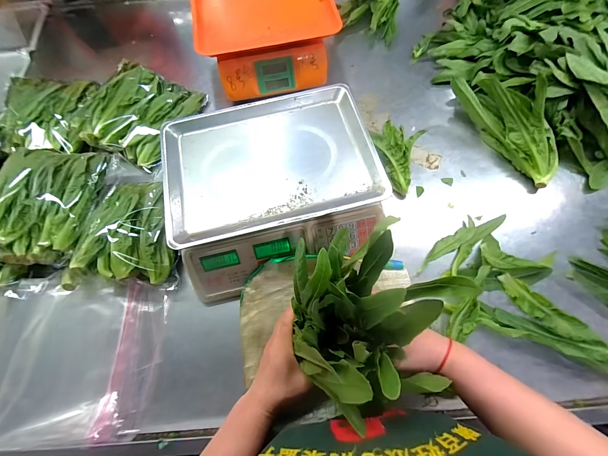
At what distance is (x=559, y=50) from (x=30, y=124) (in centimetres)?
102.9

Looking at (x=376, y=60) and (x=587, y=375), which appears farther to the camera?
(x=376, y=60)

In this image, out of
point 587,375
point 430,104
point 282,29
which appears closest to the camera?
point 587,375

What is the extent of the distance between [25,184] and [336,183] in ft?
1.69

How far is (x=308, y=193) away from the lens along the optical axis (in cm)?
44.1

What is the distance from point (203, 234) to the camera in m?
0.42

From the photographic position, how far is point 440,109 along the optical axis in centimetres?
63.1

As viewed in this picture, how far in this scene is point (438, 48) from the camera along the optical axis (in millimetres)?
664

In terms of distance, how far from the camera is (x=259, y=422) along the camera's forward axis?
351mm

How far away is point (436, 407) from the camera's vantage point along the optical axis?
411mm

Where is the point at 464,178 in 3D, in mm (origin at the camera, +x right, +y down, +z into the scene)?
(320, -100, 559)

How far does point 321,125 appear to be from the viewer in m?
0.49

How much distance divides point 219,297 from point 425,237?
1.246 feet

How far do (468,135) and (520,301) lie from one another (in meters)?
0.35

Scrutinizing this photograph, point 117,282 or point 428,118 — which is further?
point 428,118

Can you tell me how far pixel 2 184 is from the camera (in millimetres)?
470

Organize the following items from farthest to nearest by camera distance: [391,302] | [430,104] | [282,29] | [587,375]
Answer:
[430,104] > [282,29] > [587,375] > [391,302]

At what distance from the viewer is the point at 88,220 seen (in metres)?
0.48

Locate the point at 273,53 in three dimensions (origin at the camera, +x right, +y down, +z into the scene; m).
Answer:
(-0.065, -0.364, 0.587)

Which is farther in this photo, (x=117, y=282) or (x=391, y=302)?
(x=117, y=282)

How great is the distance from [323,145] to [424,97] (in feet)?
1.10

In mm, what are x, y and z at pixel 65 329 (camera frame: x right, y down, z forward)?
(-410, 175, 484)

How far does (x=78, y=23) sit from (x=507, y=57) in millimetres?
1116
